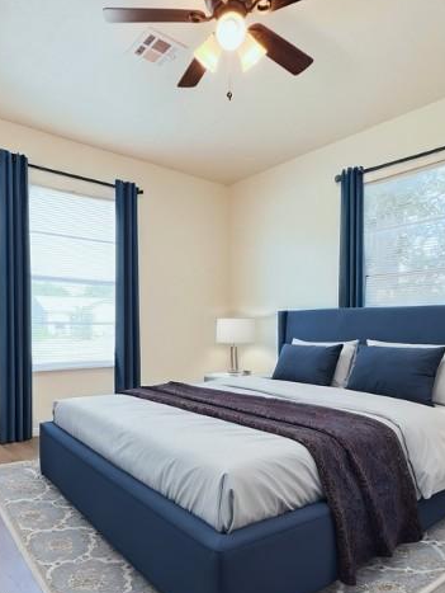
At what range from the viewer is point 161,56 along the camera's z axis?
322 cm

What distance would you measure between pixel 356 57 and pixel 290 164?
1.86 m

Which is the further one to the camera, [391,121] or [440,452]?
[391,121]

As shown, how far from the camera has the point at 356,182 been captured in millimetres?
4387

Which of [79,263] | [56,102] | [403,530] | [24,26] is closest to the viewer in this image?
[403,530]

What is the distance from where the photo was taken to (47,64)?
328cm

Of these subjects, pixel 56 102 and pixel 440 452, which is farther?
pixel 56 102

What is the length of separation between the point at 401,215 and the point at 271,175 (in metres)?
1.76

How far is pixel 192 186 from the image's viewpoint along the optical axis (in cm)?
564

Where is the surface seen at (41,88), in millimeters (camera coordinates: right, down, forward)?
(-1430, -1582, 3599)

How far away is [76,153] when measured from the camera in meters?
4.64

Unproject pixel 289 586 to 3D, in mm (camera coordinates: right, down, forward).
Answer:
(260, 1108, 1511)

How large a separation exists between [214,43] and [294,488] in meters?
2.31

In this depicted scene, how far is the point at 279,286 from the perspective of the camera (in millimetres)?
5161

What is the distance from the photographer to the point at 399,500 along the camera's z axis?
6.68ft

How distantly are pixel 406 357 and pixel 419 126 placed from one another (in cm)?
210

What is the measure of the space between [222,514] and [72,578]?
87cm

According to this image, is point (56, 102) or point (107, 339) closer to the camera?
point (56, 102)

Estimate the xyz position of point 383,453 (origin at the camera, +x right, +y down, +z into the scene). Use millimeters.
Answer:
(784, 778, 2061)

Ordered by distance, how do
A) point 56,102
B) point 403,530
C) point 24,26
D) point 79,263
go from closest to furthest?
point 403,530
point 24,26
point 56,102
point 79,263

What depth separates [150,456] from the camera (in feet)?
6.08

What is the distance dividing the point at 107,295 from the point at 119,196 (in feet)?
3.50

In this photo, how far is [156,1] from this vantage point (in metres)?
2.79
